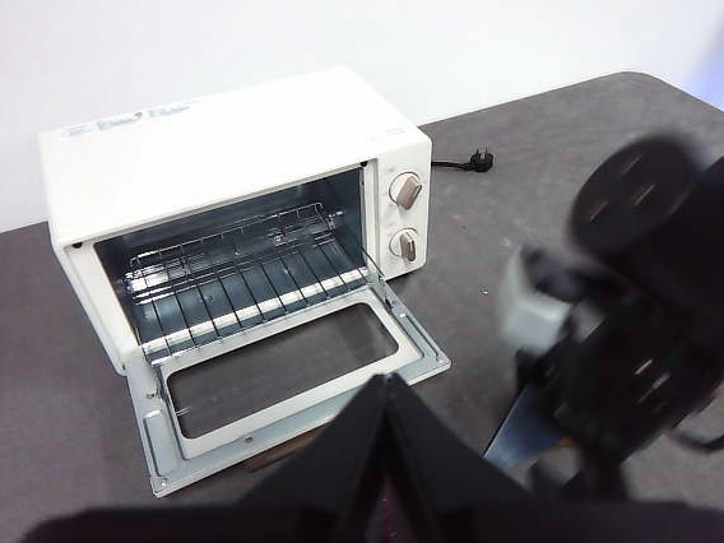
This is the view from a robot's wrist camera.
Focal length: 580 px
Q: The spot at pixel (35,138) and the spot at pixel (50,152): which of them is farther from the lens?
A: The spot at pixel (35,138).
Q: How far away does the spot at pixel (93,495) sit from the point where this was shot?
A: 54.0 centimetres.
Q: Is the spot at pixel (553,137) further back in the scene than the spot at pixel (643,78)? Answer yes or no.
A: No.
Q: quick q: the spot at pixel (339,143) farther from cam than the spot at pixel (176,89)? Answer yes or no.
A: No.
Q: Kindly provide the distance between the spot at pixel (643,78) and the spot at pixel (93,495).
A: 114.2 centimetres.
